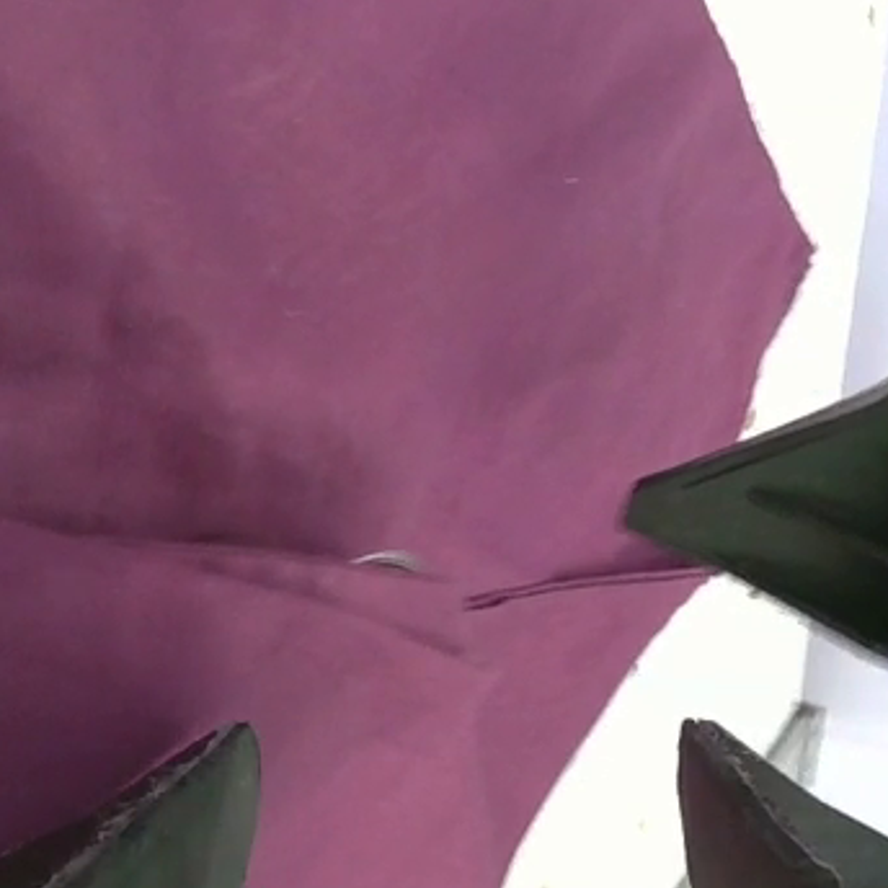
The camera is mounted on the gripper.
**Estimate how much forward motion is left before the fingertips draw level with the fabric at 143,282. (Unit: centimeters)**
Looks like 8 centimetres.

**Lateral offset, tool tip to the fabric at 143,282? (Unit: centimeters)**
6 centimetres left.

